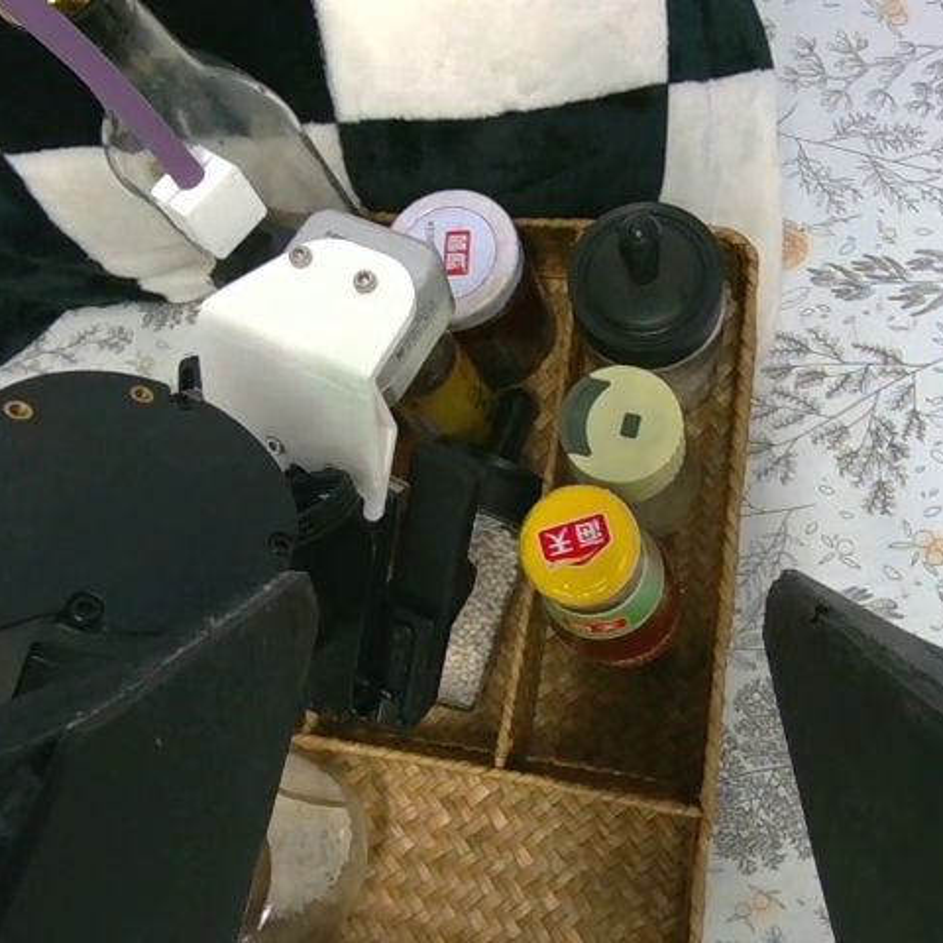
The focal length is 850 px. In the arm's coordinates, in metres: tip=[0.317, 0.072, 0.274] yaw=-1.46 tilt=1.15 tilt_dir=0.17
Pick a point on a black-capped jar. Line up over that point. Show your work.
Black-capped jar: at (649, 274)
Spot straight below the gripper: (607, 652)
Offset right in the picture ~ 0.021 m
Offset up in the picture ~ 0.138 m
Picture right, in the arm's axes = (cos(yaw), sin(yaw)) = (cos(-1.46), sin(-1.46)) = (0.111, -0.994)
Picture up, in the arm's axes = (-sin(yaw), cos(yaw)) = (0.994, 0.111)
Move = offset right * picture right + offset up * picture up = 0.021 * (0.111, -0.994) + 0.138 * (0.994, 0.111) = (0.140, -0.006) m
New position = tip + move = (0.317, 0.072) + (0.140, -0.006) = (0.457, 0.066) m
Length of the move = sqrt(0.140**2 + (-0.006)**2) = 0.140 m
Lined up to begin with (within 0.02 m)? 0.140 >= 0.02, so no
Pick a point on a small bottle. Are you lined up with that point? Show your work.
Small bottle: at (596, 568)
Spot straight below the gripper: (607, 652)
Offset right in the picture ~ 0.002 m
Offset up in the picture ~ 0.019 m
Picture right, in the arm's axes = (cos(yaw), sin(yaw)) = (cos(-1.46), sin(-1.46)) = (0.111, -0.994)
Picture up, in the arm's axes = (-sin(yaw), cos(yaw)) = (0.994, 0.111)
Move = offset right * picture right + offset up * picture up = 0.002 * (0.111, -0.994) + 0.019 * (0.994, 0.111) = (0.019, 0.000) m
New position = tip + move = (0.317, 0.072) + (0.019, 0.000) = (0.336, 0.072) m
Length of the move = sqrt(0.019**2 + 0.000**2) = 0.019 m
Lined up (within 0.02 m)? 0.019 < 0.02, so yes
